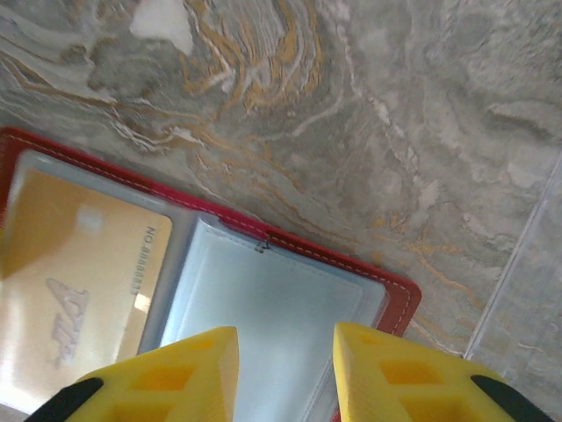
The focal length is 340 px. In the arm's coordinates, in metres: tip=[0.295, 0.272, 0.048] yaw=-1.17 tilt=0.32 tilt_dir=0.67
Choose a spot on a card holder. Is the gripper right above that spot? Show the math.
Card holder: at (233, 270)
Going straight down, the gripper lands at: (290, 312)
Gap right in the picture ≈ -0.019 m
Gap up in the picture ≈ 0.014 m
Picture right, in the arm's axes = (cos(yaw), sin(yaw)) = (cos(-1.17), sin(-1.17)) = (0.390, -0.921)
Picture up, in the arm's axes = (-sin(yaw), cos(yaw)) = (0.921, 0.390)
Move = gap right × picture right + gap up × picture up = -0.019 × (0.390, -0.921) + 0.014 × (0.921, 0.390) = (0.005, 0.023) m
New position = tip + move = (0.295, 0.272) + (0.005, 0.023) = (0.300, 0.295) m
Distance to move = √(0.005² + 0.023²) = 0.024 m
Lined up (within 0.02 m)? 0.024 ≥ 0.02, so no
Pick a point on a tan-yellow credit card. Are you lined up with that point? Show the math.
Tan-yellow credit card: at (82, 251)
Going straight down, the gripper lands at: (290, 312)
Gap right in the picture ≈ -0.070 m
Gap up in the picture ≈ 0.021 m
Picture right, in the arm's axes = (cos(yaw), sin(yaw)) = (cos(-1.17), sin(-1.17)) = (0.390, -0.921)
Picture up, in the arm's axes = (-sin(yaw), cos(yaw)) = (0.921, 0.390)
Move = gap right × picture right + gap up × picture up = -0.070 × (0.390, -0.921) + 0.021 × (0.921, 0.390) = (-0.008, 0.073) m
New position = tip + move = (0.295, 0.272) + (-0.008, 0.073) = (0.287, 0.345) m
Distance to move = √((-0.008)² + 0.073²) = 0.073 m
Lined up (within 0.02 m)? 0.073 ≥ 0.02, so no
